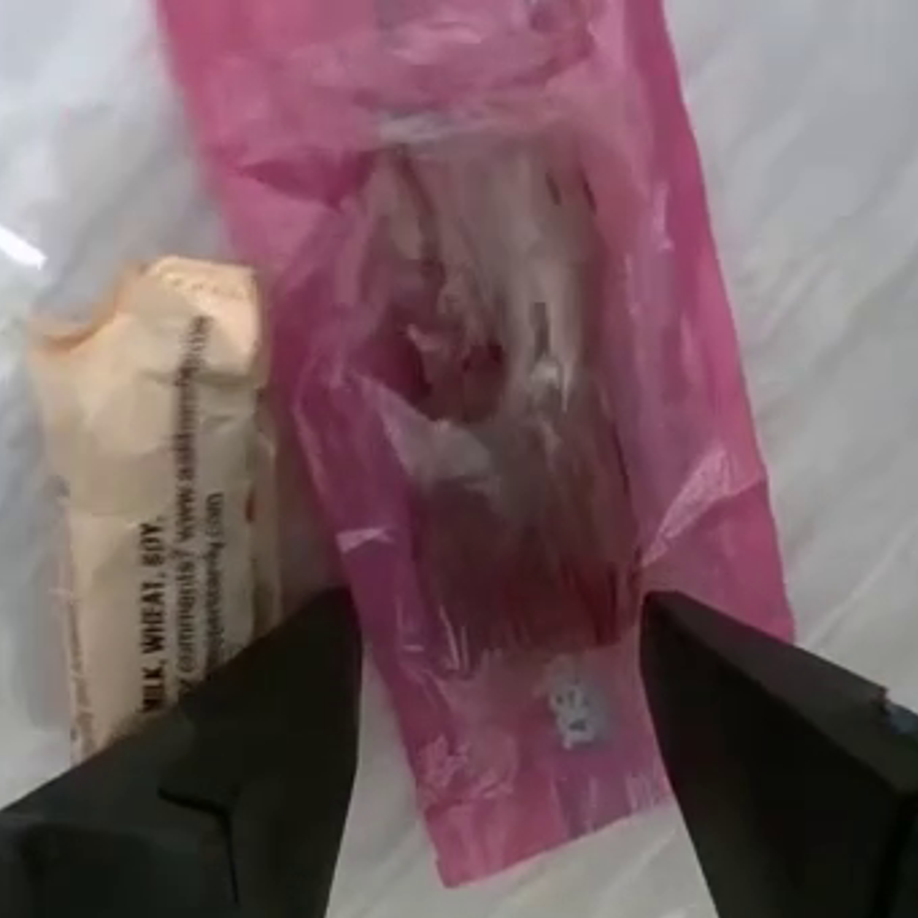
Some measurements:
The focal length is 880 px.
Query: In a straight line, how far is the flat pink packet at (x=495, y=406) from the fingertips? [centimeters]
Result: 3.3 centimeters.
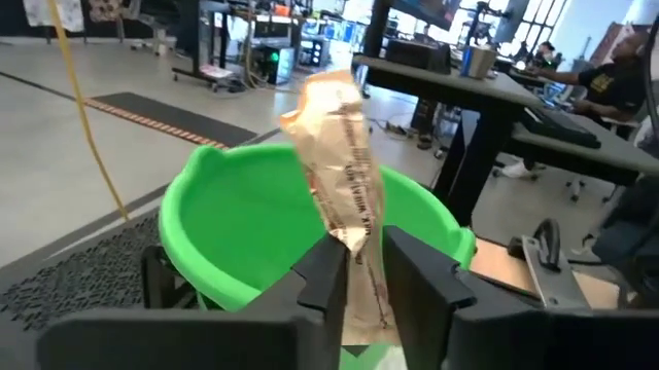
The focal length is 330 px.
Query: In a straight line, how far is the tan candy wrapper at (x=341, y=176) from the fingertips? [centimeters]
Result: 2.8 centimeters.
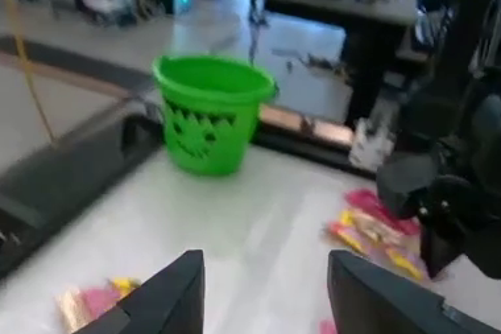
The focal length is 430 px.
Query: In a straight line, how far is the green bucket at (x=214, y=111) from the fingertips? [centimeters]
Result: 44.9 centimeters.
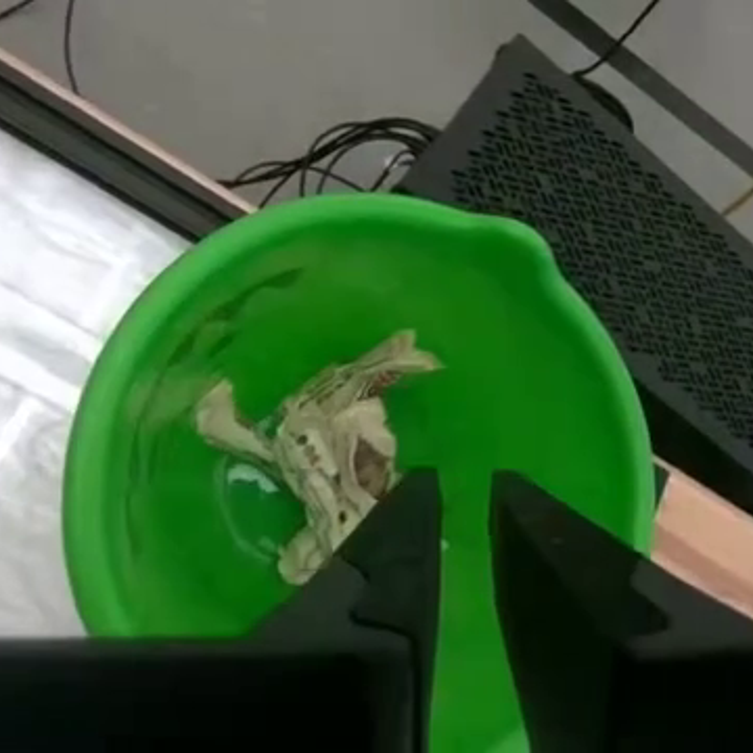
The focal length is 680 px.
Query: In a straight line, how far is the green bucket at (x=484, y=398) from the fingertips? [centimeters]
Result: 16.3 centimeters.
